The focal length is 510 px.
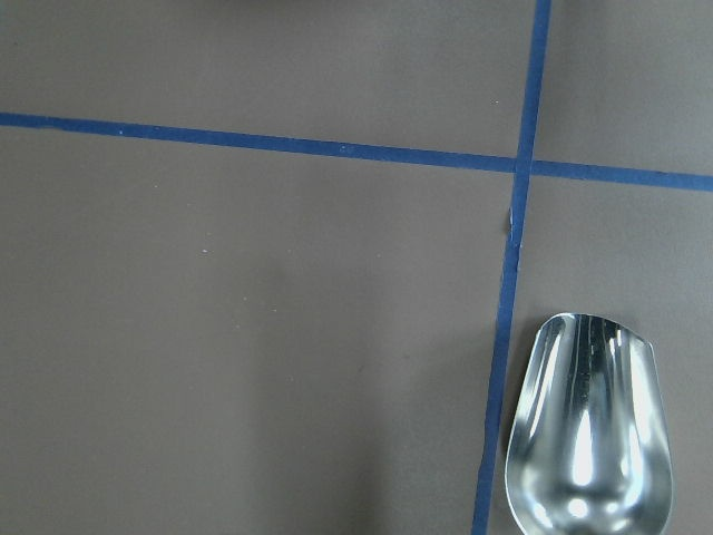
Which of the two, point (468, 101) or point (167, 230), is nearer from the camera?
point (468, 101)

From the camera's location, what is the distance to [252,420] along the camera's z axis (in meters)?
0.368

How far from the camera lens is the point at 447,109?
353 millimetres

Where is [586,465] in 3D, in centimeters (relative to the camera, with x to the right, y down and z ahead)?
(14.7, 12.8, 33.1)

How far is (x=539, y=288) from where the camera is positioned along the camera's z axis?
348 mm

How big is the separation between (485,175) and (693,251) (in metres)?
0.144

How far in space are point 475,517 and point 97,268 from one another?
323 millimetres

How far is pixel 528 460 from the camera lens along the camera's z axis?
1.099ft

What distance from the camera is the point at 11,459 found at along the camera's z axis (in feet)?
1.270

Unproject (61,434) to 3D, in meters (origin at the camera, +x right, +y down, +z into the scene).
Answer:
(-0.221, 0.125, 0.383)

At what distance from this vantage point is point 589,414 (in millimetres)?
334

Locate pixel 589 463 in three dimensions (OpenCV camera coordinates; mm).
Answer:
(149, 127, 331)

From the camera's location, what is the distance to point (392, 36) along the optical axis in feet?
1.171

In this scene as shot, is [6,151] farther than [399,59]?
Yes

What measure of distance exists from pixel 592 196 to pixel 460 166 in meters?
0.089

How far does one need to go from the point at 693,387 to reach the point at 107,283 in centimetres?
41.3

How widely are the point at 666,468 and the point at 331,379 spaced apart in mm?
224

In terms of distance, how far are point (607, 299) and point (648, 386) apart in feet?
0.199

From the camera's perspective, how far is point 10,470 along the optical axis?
0.387 meters

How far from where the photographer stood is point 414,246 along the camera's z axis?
0.356 meters
